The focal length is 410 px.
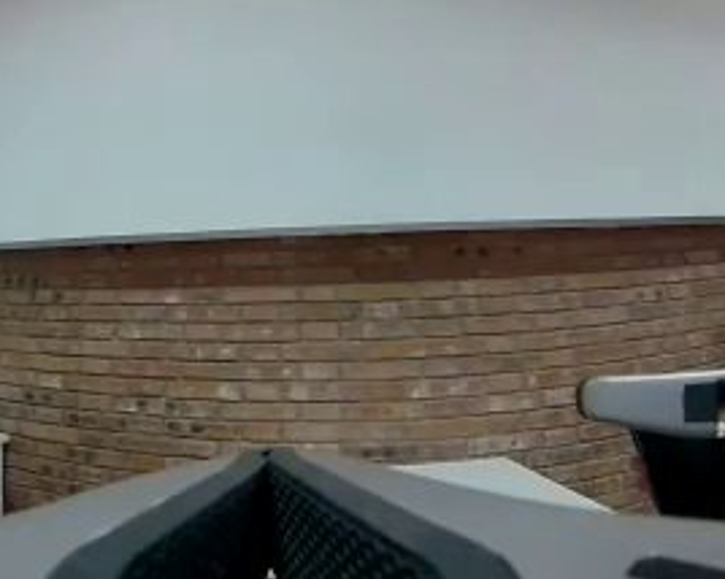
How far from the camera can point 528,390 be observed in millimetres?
1254

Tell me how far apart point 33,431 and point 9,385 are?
0.629 feet

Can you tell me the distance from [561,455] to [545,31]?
1415 mm

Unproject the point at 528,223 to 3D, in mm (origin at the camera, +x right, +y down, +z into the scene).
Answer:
(501, -188, 1222)

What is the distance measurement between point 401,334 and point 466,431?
346mm

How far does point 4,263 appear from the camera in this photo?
1133mm

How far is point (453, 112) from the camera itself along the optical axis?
1.223 metres

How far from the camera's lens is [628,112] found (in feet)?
4.245

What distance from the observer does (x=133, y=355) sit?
1146 mm

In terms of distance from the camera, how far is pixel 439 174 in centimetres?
118.8

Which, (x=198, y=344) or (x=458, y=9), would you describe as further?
(x=458, y=9)

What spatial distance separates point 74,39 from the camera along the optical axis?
113.8 centimetres

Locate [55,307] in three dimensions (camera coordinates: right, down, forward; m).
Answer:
(-1.030, 0.087, 1.137)

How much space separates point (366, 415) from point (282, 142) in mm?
846

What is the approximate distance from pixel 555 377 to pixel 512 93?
0.897 metres

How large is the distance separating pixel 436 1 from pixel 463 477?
1516mm

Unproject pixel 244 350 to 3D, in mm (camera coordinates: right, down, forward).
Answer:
(-346, 189, 1189)

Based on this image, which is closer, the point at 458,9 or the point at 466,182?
the point at 466,182

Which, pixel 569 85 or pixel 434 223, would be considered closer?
pixel 434 223

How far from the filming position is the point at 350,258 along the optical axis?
1.266m

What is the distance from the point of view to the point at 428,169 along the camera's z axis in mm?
1188
